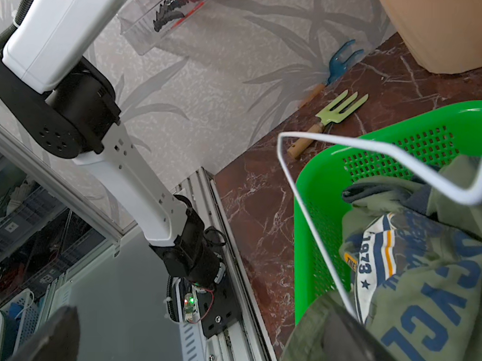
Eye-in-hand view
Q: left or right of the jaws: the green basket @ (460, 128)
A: Right
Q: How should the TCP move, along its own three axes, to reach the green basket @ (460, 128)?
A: Right by 31.9 cm, down by 7.8 cm, forward by 29.5 cm
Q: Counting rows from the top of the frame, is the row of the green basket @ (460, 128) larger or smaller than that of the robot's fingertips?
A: Smaller
